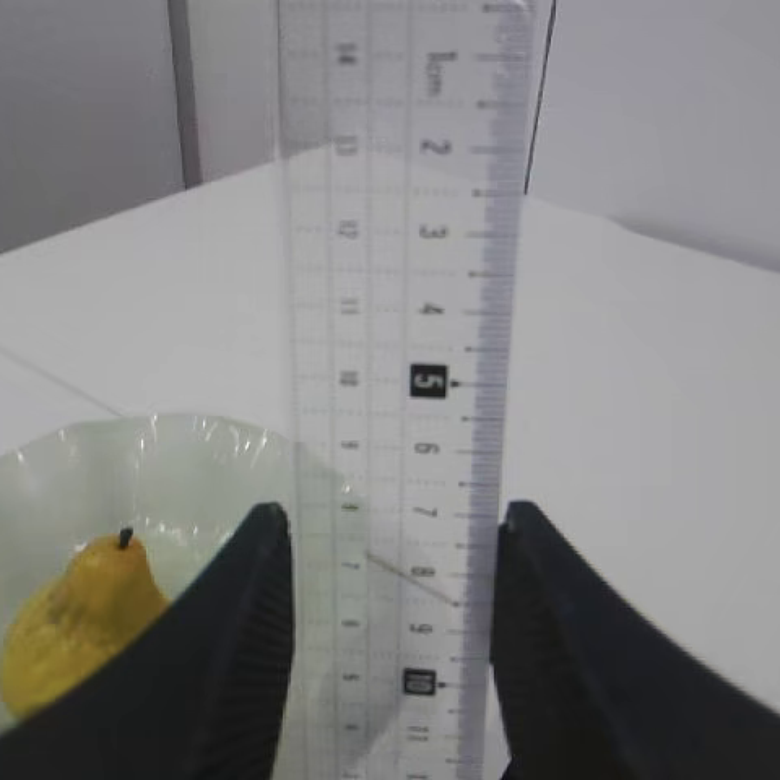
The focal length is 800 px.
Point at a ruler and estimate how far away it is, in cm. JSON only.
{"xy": [405, 93], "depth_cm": 10.0}
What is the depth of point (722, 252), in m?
0.862
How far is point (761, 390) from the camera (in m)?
0.624
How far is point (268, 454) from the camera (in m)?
0.458
